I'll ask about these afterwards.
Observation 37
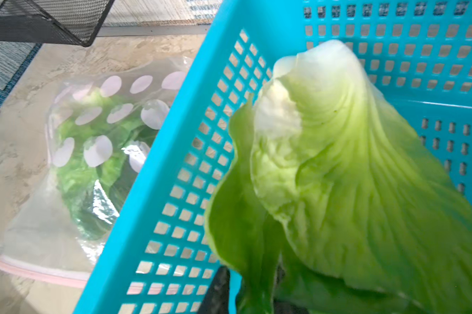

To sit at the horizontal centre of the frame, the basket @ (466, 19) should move left.
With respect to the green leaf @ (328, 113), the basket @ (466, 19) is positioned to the right in the frame.
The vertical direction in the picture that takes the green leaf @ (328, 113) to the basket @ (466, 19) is up.
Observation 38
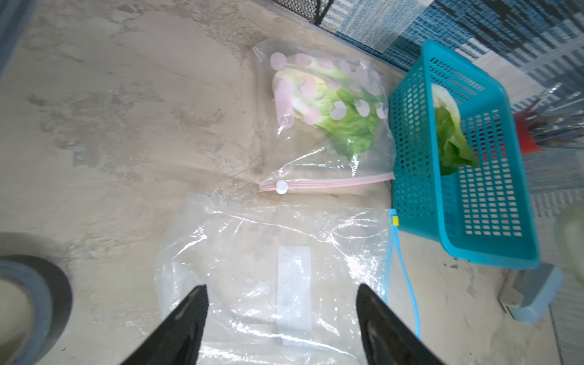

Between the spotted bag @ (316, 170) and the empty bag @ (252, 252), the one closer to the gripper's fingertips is the empty bag.
